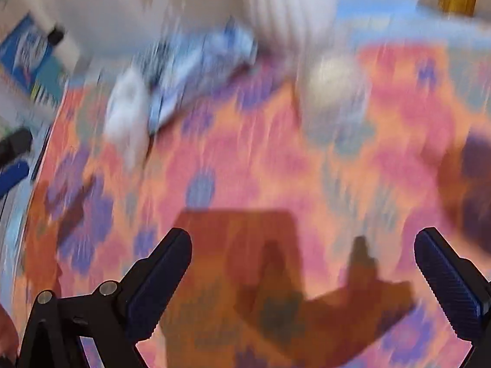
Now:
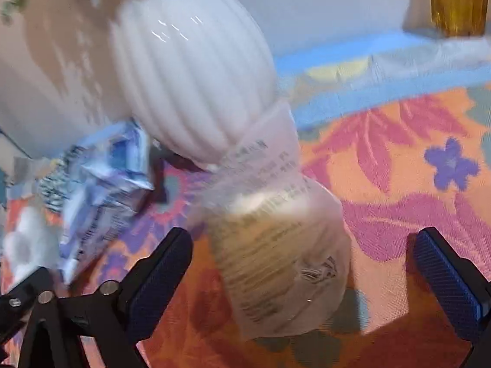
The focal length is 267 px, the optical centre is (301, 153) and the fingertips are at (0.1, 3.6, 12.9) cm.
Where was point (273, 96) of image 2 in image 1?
[334, 24]
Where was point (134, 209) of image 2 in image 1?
[226, 79]
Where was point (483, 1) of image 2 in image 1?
out of view
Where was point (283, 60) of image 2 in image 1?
[339, 7]
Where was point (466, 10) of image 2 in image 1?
[461, 1]
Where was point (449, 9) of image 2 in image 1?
out of view
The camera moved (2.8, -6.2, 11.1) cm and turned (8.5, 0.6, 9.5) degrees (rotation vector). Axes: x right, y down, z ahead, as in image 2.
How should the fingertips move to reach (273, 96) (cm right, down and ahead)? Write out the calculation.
In image 1: (334, 24)
Lens distortion: too large to triangulate
Depth ~ 15.2 cm
Right of the camera = (x - centre x) * depth / focal length = (273 - 301) * 15.2 / 267 = -1.6 cm
Down from the camera = (y - centre y) * depth / focal length = (96 - 153) * 15.2 / 267 = -3.2 cm
Offset = (right, down, depth) - fingertips = (-1.6, -3.2, 15.2) - (0.1, 3.6, 12.9) = (-1.7, -6.8, 2.3) cm
Would the fingertips close on that exact spot? no
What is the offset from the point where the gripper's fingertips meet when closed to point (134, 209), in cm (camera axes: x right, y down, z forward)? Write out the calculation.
In image 1: (226, 79)
Lens distortion: too large to triangulate
Depth ~ 15.6 cm
Right of the camera ~ -11.6 cm
Down from the camera ~ 3.9 cm
Offset = (right, down, depth) - fingertips = (-11.6, 3.9, 15.6) - (0.1, 3.6, 12.9) = (-11.7, 0.3, 2.7) cm
Would the fingertips close on that exact spot? no
